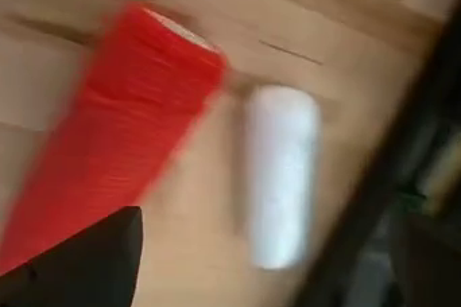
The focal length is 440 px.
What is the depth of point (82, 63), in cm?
16.3
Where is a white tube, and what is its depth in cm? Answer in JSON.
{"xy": [283, 119], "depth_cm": 18.9}
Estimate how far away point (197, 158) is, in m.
0.20
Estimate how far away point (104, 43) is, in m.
0.15
